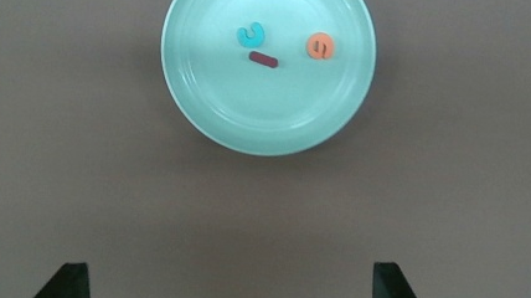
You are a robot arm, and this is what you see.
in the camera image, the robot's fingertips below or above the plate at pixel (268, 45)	below
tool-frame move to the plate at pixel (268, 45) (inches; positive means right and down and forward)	1, -3, 12
